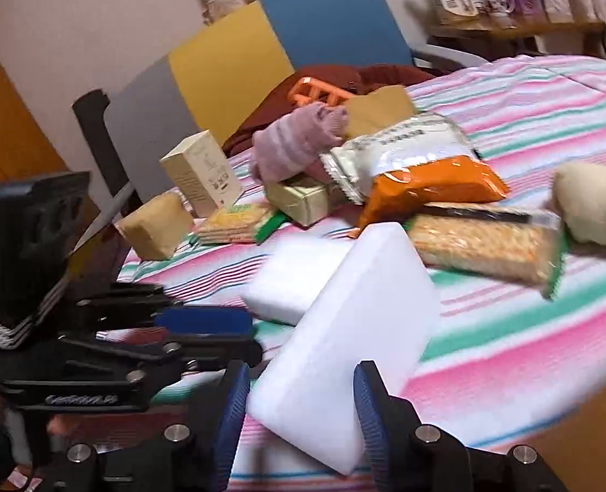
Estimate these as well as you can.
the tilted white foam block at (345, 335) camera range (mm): 123
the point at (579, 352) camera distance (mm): 111
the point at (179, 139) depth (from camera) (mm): 1105
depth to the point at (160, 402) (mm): 197
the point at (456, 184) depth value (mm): 204
